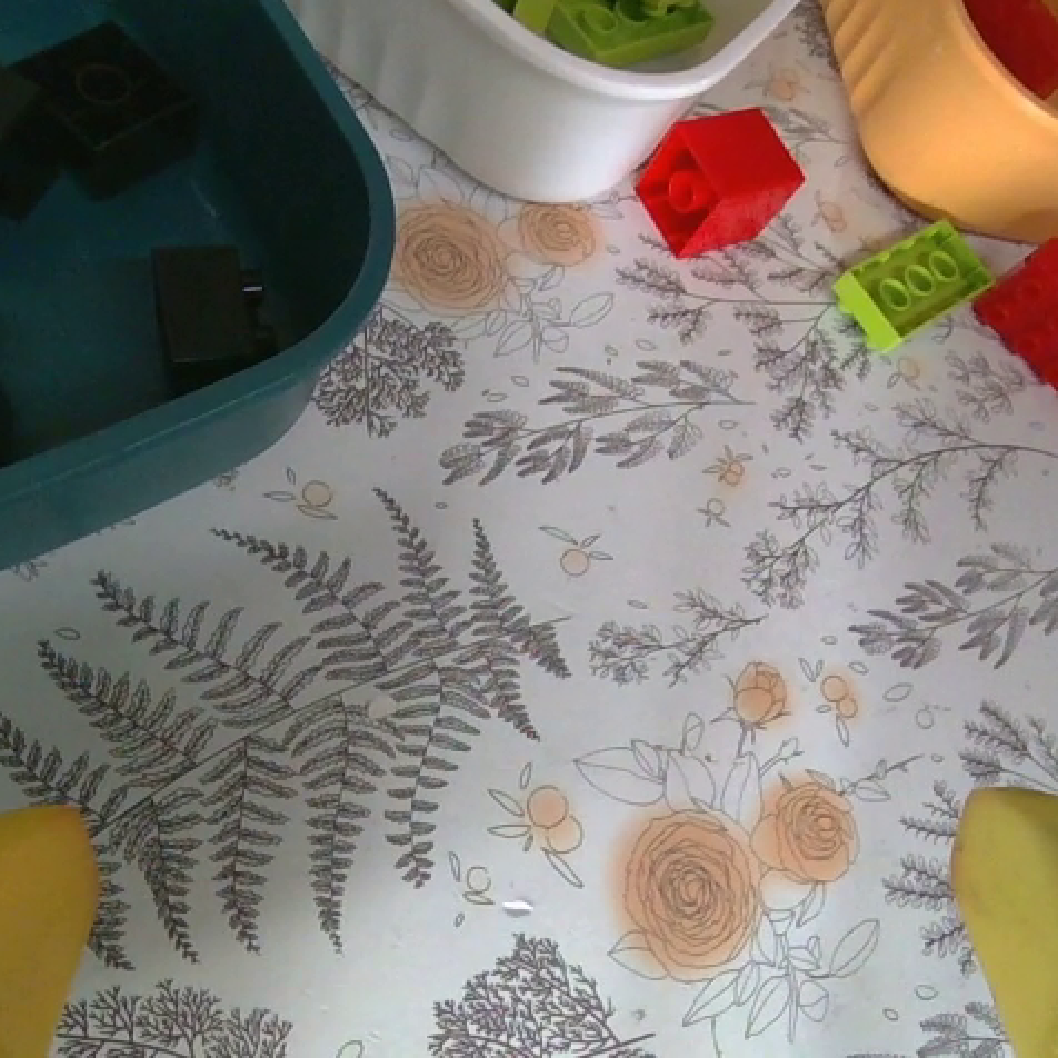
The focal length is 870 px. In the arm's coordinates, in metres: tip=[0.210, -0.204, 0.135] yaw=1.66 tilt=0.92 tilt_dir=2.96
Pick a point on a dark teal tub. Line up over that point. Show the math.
Dark teal tub: pixel (283, 181)
Spot straight below the gripper: (350, 880)
Offset right in the picture ~ -0.034 m
Offset up in the picture ~ 0.162 m
Picture right, in the arm's axes = (cos(yaw), sin(yaw)) = (cos(1.66), sin(1.66)) = (-0.089, 0.996)
Picture up, in the arm's axes = (-sin(yaw), cos(yaw)) = (-0.996, -0.089)
Move = offset right * picture right + offset up * picture up = -0.034 * (-0.089, 0.996) + 0.162 * (-0.996, -0.089) = (-0.158, -0.048) m
Goal = tip + move = (0.210, -0.204) + (-0.158, -0.048) = (0.052, -0.252) m
Distance to move = sqrt((-0.158)**2 + (-0.048)**2) = 0.165 m
Lined up before moving (within 0.02 m)? 0.165 >= 0.02, so no
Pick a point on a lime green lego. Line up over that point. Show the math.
Lime green lego: pixel (894, 292)
Spot straight below the gripper: (350, 880)
Offset right in the picture ~ 0.180 m
Offset up in the picture ~ 0.196 m
Picture right, in the arm's axes = (cos(yaw), sin(yaw)) = (cos(1.66), sin(1.66)) = (-0.089, 0.996)
Picture up, in the arm's axes = (-sin(yaw), cos(yaw)) = (-0.996, -0.089)
Move = offset right * picture right + offset up * picture up = 0.180 * (-0.089, 0.996) + 0.196 * (-0.996, -0.089) = (-0.211, 0.162) m
Goal = tip + move = (0.210, -0.204) + (-0.211, 0.162) = (-0.001, -0.042) m
Distance to move = sqrt((-0.211)**2 + 0.162**2) = 0.266 m
Lined up before moving (within 0.02 m)? 0.266 >= 0.02, so no
